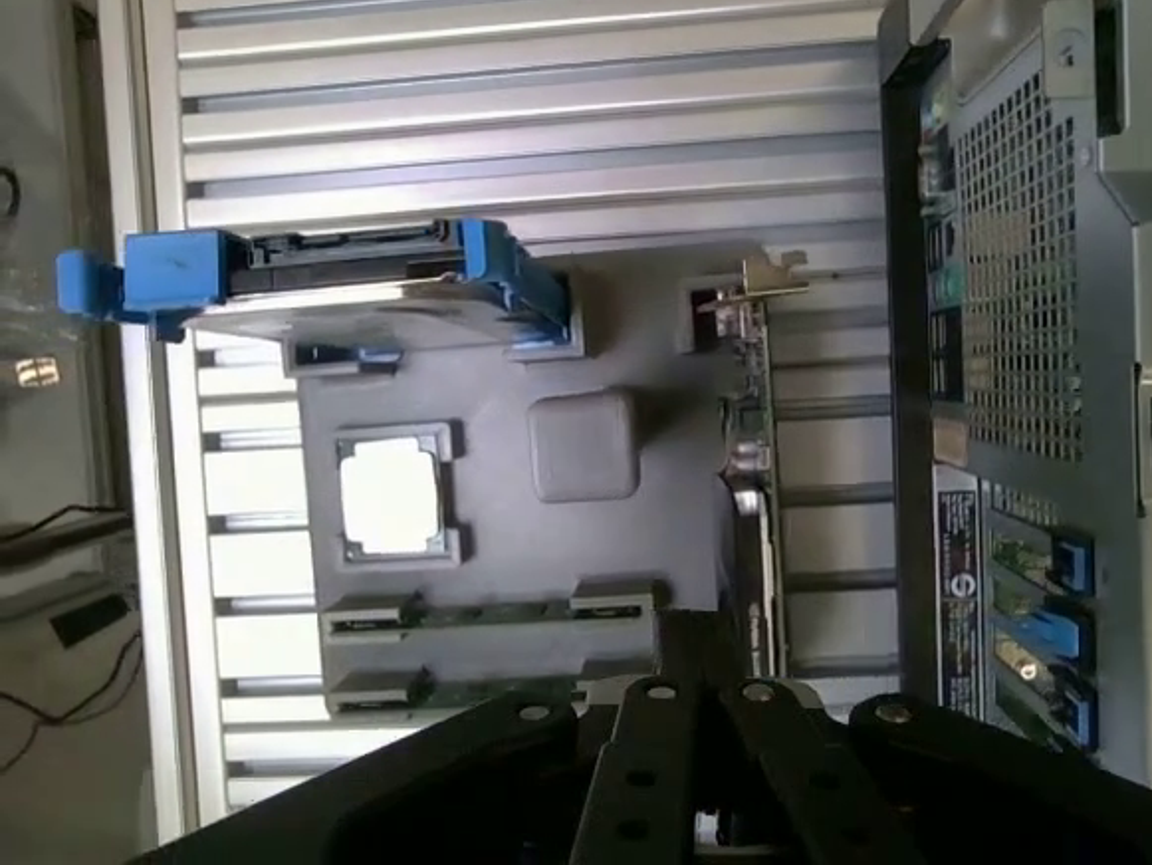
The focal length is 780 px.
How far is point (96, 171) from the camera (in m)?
1.160
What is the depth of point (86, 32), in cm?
116.1
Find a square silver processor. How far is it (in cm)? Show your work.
Position in the image: (393, 493)
Opposite edges: (392, 430), (403, 558)
Span in the image = √((403 - 392)² + (558 - 430)²) = 128 px
Real span ≈ 5.7 cm
Distance from the camera = focal length · real span / span in the image = 780 · 5.7 / 128 = 34.7 cm
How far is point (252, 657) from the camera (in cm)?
37.3
